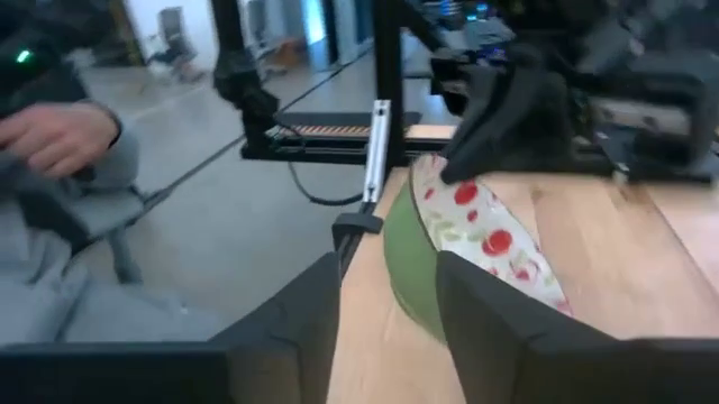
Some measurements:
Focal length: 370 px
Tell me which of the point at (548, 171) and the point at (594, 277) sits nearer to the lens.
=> the point at (594, 277)
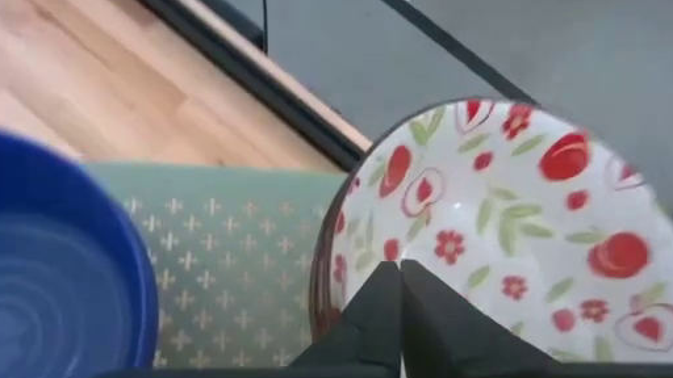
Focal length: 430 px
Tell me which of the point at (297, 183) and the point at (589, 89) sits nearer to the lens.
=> the point at (297, 183)
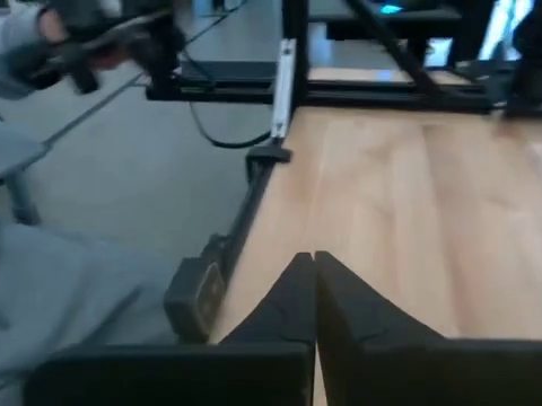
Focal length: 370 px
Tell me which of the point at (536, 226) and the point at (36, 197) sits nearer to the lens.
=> the point at (536, 226)
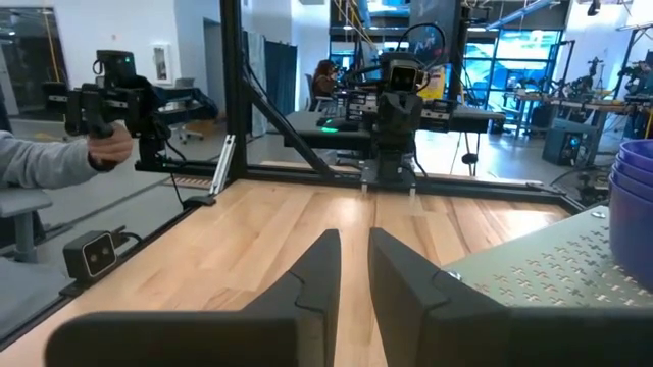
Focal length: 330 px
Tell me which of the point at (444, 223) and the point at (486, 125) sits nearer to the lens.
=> the point at (444, 223)
